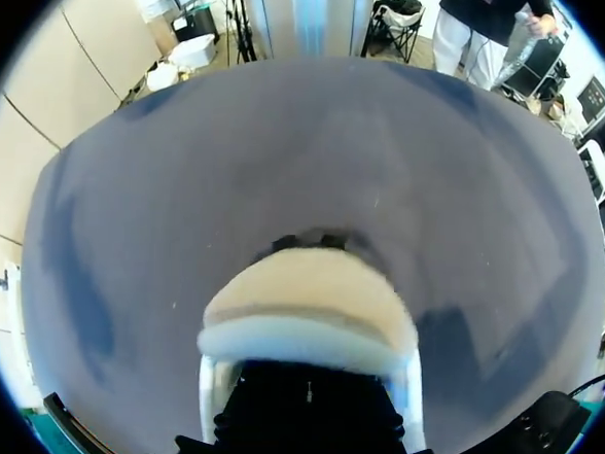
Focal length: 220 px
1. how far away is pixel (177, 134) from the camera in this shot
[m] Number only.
0.201
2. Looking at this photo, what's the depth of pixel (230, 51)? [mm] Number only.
1484
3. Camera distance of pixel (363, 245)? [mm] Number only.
153
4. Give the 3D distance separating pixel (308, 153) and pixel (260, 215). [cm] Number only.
6.7
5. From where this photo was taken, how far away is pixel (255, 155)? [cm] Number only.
18.2
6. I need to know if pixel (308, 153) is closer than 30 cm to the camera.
yes
